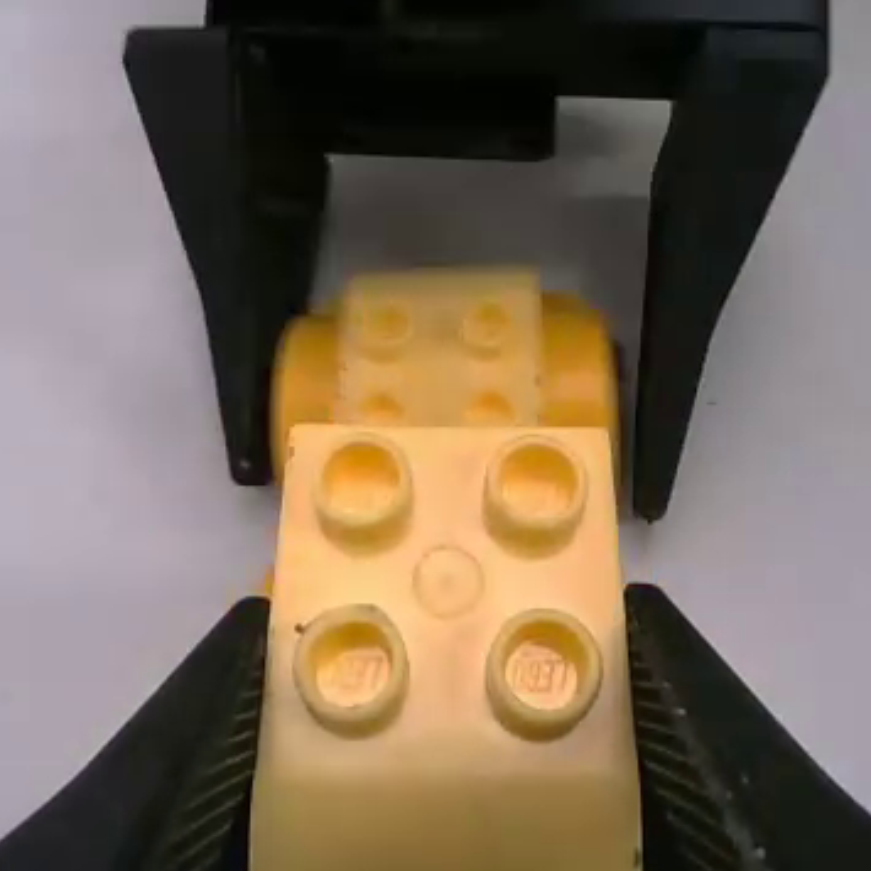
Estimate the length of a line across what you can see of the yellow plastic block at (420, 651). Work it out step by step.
Real size ≈ 3.0 cm
Opposite edges: (268, 651), (624, 651)
Size in pixels = 624 - 268 = 356 px
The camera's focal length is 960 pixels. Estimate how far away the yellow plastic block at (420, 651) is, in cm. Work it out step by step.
Distance = focal length × real size / size in pixels = 960 × 3.0 / 356 = 8.1 cm
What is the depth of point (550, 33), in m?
0.151
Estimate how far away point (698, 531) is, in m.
0.172
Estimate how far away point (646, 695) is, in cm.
7.6
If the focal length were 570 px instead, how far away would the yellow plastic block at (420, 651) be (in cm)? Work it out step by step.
Distance = focal length × real size / size in pixels = 570 × 3.0 / 356 = 4.8 cm
